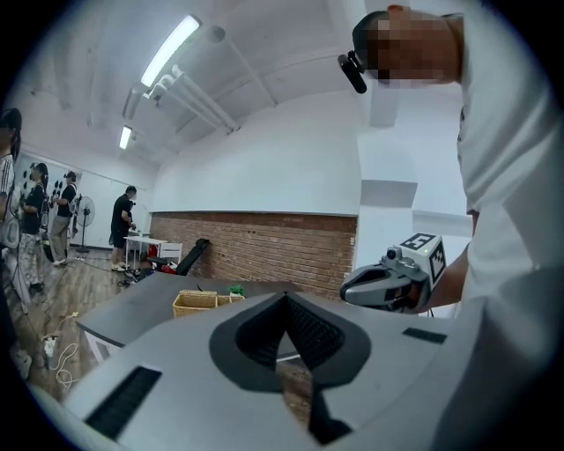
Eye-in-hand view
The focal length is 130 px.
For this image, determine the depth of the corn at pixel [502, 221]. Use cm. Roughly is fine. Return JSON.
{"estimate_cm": null}
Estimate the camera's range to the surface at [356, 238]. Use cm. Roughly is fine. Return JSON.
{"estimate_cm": 106}
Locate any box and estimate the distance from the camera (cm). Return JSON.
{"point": [199, 302], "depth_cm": 53}
